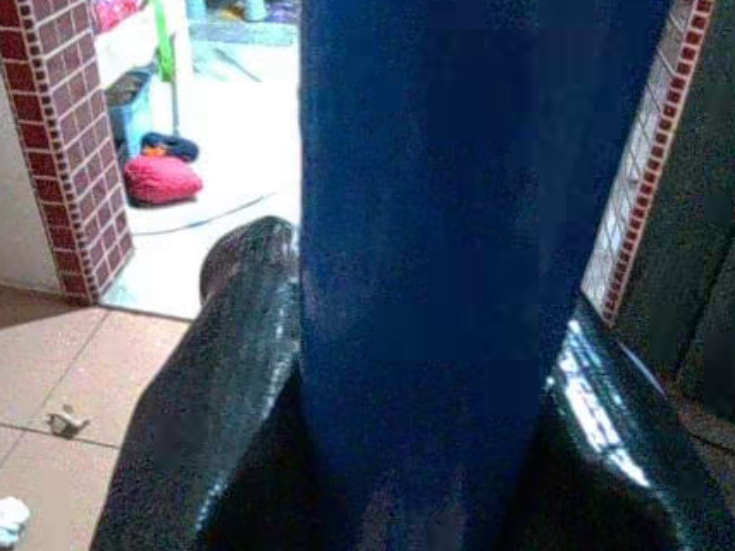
How far off is the surface at x=699, y=247 from whoever took this picture, in m? Leave out the unit. 1.030
Estimate how far from the lens the surface at x=35, y=11 is. Report lengths in m. Leave out the unit. 0.955
What's the camera's distance to the surface at x=479, y=493, in m? Leave out the unit. 0.065
I'd like to know which is nearer the camera: the surface at x=334, y=520 or the surface at x=625, y=219. surface at x=334, y=520
How far does the camera sit from the surface at x=14, y=160, in m? Leave out the unit. 1.110
What distance separates the surface at x=76, y=360 from the camera, in m? Leave out the unit. 1.157
